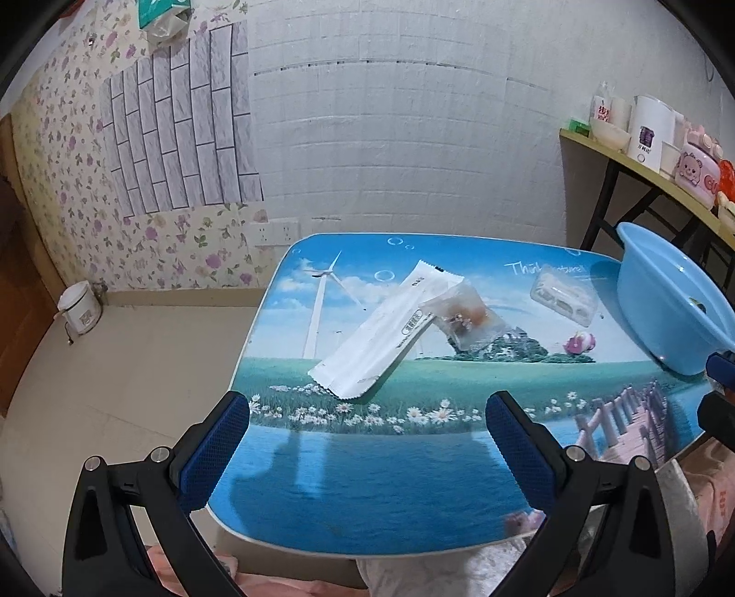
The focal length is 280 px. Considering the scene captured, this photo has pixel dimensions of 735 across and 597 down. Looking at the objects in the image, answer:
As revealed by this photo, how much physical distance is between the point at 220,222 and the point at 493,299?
35.29 inches

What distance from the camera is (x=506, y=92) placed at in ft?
1.719

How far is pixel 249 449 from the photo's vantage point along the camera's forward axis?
160mm

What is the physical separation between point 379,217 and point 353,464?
0.775 m

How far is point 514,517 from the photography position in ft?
0.392

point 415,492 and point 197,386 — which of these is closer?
point 415,492

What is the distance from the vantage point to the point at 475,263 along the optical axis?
12.82 inches

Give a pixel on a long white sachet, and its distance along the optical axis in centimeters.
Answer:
[381, 331], 22.2 centimeters

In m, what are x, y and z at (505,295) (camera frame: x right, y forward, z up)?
(0.150, 0.279, 0.017)

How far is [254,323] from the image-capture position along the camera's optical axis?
9.79 inches

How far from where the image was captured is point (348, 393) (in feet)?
0.582

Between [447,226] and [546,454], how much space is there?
0.856m

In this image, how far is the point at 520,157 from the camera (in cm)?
65.5

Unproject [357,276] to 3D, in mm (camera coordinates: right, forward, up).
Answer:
(-9, 304, 38)

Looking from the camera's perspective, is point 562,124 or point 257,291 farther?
point 257,291

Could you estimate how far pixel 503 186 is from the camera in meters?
0.724

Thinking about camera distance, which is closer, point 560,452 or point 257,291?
point 560,452

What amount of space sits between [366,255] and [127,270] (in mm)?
1296
